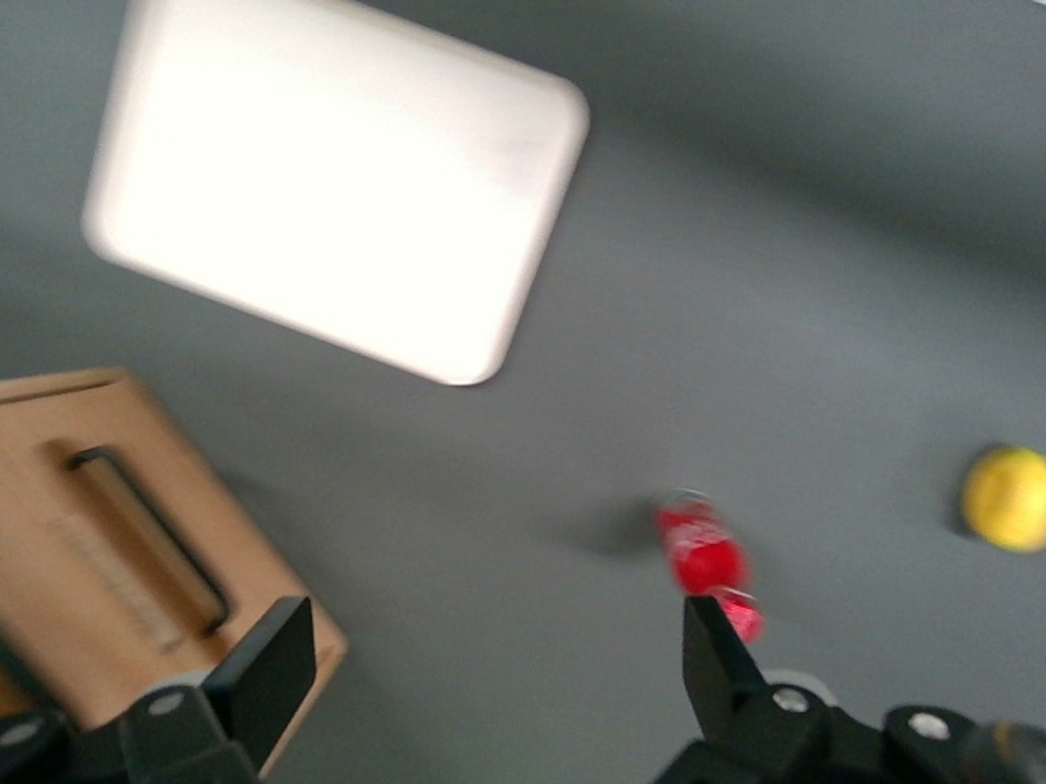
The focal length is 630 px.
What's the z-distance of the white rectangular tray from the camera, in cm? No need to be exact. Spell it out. fifty-four centimetres
